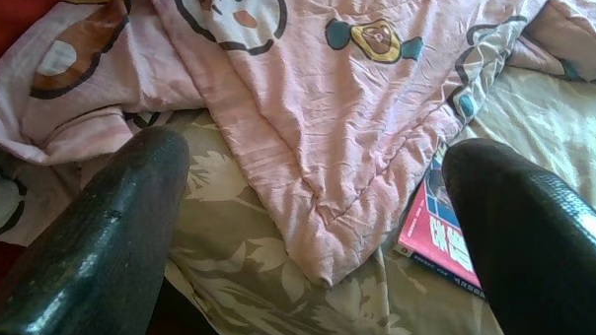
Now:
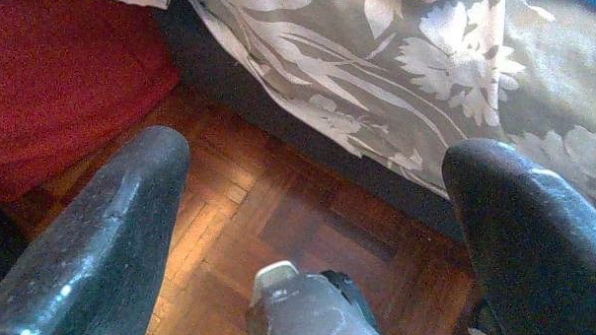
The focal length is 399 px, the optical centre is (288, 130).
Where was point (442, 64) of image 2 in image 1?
[348, 326]
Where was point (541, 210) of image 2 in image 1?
on the gripper
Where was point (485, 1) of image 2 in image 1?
[373, 278]
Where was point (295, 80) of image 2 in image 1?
[234, 322]
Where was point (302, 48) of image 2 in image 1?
[238, 298]
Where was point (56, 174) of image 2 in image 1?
out of view
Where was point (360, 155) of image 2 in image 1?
out of view
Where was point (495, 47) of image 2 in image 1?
[385, 318]
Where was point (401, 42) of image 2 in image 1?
[313, 308]
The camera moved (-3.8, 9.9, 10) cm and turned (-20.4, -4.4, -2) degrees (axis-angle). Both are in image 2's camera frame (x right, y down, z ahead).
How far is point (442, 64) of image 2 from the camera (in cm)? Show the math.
Match in image 1: (348, 326)
Lens distortion: small
Corrected for the turn = (348, 326) rotated by (20.4, 4.4, 2) degrees = (368, 174)
Parallax in y = 174 - 64 = 110 px
Pixels from centre = 174 - 130 = 44 px
Depth = (focal length · move down - pixels from centre · move ahead) / parallax = (399 · 9.9 - 44 · 10) / 110 = (3950.1 - 440) / 110 = 3510.1 / 110 = 31.9 cm
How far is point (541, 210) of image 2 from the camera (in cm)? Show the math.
Match in image 1: it moves with the camera, so can't triangulate
Depth ≈ 6.8 cm
